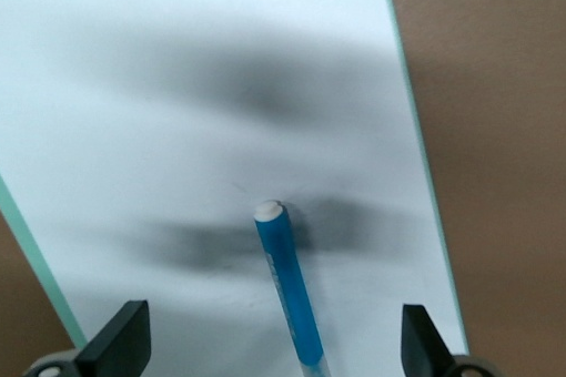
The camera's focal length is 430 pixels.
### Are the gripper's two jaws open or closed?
Open, spread apart

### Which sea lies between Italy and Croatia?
The Adriatic Sea lies between Italy and Croatia.

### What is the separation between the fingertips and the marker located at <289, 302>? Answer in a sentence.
I estimate 6.9 cm.

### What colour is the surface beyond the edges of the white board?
The surface around the white board is brown.

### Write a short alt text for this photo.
Blue marker on a white surface between gripper jaws

